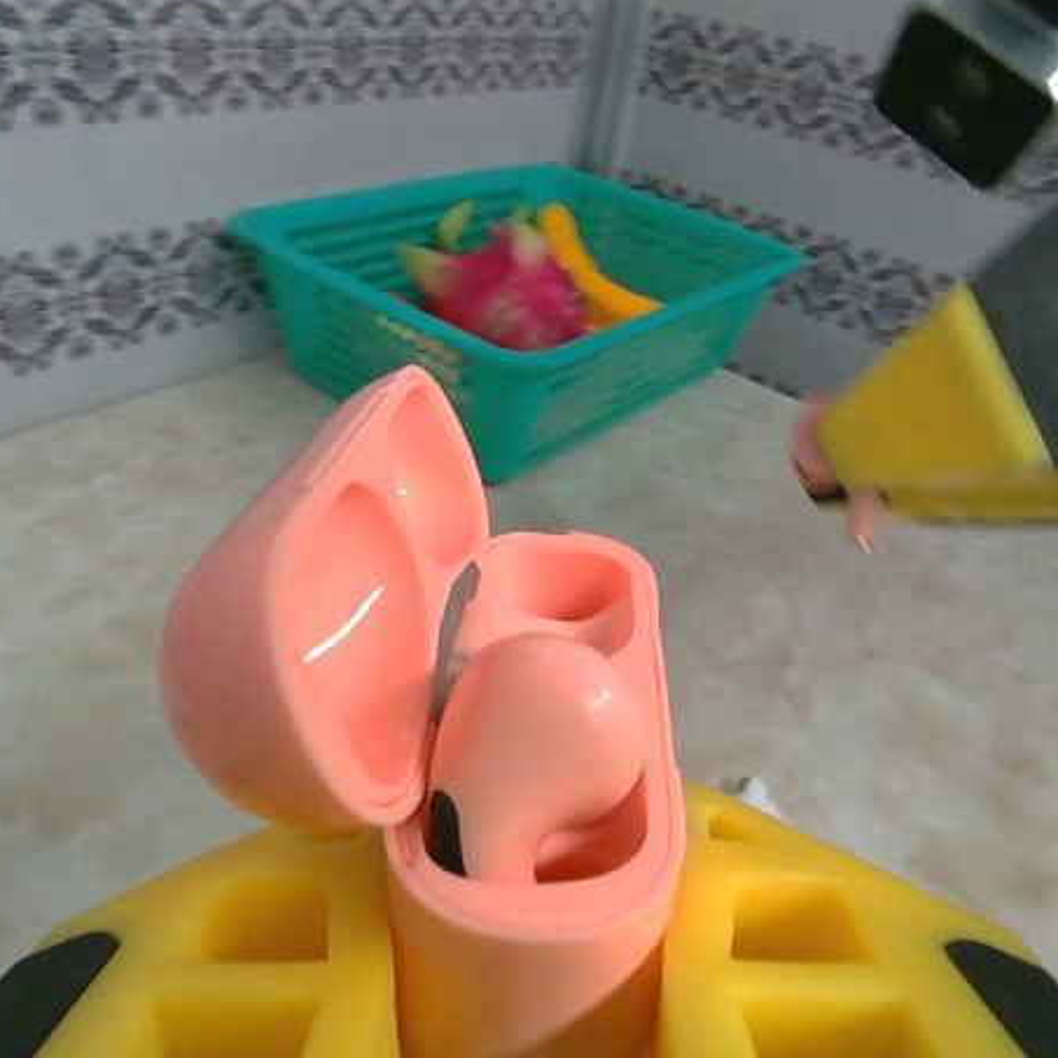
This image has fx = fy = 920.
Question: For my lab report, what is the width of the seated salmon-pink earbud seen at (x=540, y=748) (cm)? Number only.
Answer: 1.4

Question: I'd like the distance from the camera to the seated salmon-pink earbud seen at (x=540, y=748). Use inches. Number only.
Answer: 2.4

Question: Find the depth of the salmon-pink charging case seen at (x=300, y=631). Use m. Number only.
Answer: 0.059

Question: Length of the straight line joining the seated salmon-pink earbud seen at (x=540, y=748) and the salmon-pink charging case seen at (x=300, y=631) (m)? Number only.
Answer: 0.018

